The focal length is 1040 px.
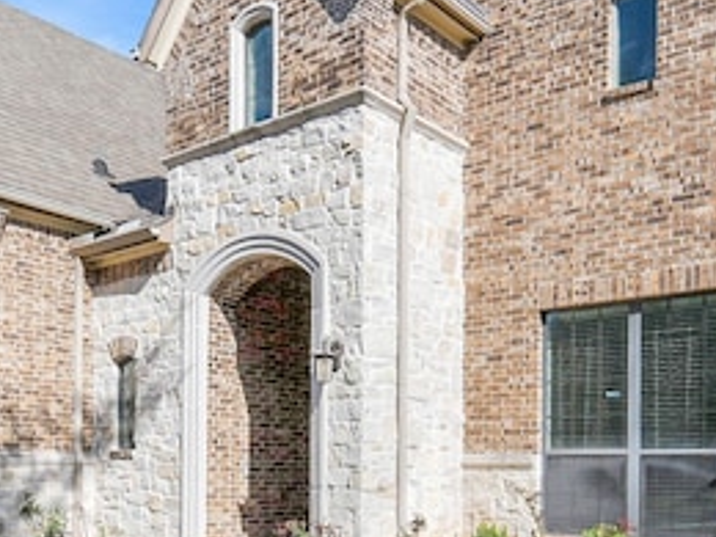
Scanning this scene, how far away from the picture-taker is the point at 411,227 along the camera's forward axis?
10517mm

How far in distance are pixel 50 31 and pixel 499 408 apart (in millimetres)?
11925

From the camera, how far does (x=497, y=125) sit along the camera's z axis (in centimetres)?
1111

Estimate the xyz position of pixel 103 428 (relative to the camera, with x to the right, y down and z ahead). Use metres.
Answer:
(-3.20, 2.00, 13.28)

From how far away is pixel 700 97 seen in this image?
950cm

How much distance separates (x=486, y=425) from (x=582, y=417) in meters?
1.13

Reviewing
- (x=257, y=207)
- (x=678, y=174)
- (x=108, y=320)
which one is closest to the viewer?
(x=678, y=174)

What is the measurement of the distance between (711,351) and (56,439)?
26.8 feet

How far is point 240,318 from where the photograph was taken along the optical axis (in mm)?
12274

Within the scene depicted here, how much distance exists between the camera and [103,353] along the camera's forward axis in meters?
13.4

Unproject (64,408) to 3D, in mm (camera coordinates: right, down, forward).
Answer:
(-3718, 1773, 13404)

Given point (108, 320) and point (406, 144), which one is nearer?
point (406, 144)

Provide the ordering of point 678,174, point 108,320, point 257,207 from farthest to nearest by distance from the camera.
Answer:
1. point 108,320
2. point 257,207
3. point 678,174

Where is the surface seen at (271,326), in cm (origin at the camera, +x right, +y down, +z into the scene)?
(-104, 69, 1262)

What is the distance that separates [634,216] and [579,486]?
8.81 ft

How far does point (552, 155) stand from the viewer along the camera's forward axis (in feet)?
34.8

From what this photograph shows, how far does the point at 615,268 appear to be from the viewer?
32.6 feet

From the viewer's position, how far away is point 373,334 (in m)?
10.1

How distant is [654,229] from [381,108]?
2.94 m

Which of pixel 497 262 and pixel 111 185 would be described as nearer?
pixel 497 262

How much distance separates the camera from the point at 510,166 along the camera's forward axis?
10.9m

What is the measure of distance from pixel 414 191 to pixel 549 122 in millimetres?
1583

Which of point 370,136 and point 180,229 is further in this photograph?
point 180,229
